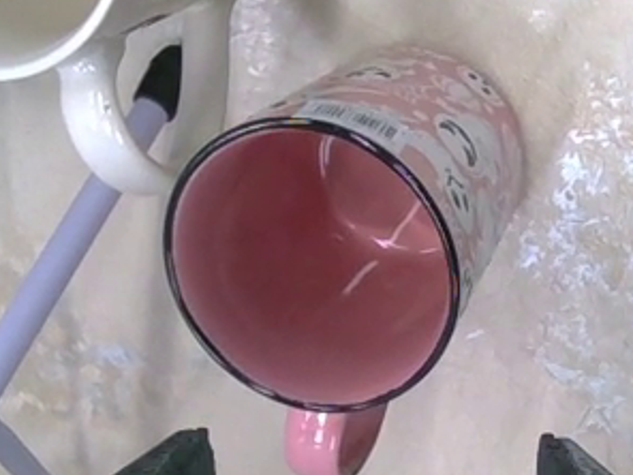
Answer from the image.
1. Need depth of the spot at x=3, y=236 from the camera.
I'd estimate 44.2 cm.
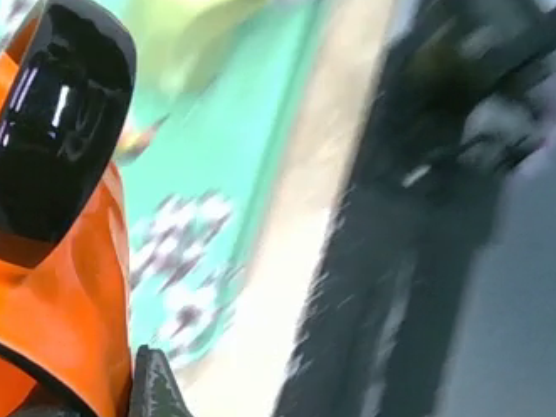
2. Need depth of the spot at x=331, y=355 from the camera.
I'd estimate 52.7 cm.
